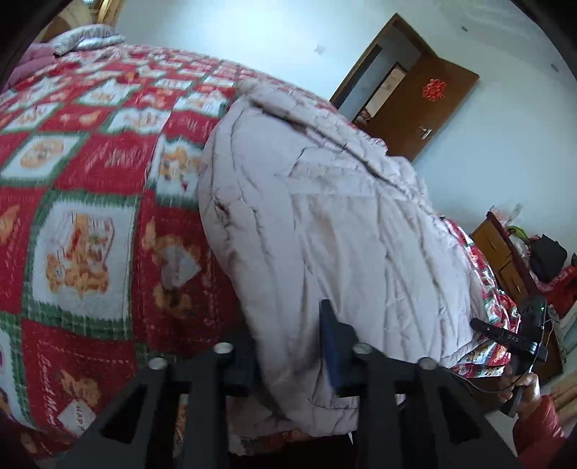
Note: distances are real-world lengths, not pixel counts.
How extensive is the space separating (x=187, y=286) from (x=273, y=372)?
0.209 ft

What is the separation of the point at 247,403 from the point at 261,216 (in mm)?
106

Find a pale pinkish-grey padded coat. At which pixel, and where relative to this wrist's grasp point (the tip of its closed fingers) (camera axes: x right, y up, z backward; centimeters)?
(324, 224), offset (2.5, 5.4, -3.4)

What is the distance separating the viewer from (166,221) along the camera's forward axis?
129 mm

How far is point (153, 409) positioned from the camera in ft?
0.141

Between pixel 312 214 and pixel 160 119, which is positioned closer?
pixel 312 214

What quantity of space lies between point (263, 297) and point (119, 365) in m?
0.080

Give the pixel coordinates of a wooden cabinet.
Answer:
(501, 256)

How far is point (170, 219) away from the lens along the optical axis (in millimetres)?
131

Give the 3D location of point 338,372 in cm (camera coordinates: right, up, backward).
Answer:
(1.6, -4.3, -6.9)

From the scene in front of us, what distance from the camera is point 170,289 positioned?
0.106m

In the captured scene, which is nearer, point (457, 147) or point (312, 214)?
point (312, 214)

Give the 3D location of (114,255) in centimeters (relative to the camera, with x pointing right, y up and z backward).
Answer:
(-10.0, -0.3, -9.7)

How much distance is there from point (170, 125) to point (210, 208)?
0.163 metres

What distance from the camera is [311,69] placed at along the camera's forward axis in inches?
67.11

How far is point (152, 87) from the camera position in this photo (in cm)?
25.9

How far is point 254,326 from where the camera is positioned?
3.76 inches

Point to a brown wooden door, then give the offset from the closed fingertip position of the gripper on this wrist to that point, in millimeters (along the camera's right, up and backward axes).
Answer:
[418, 105], offset (1462, 1709, -1718)

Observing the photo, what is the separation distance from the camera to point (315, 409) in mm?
90
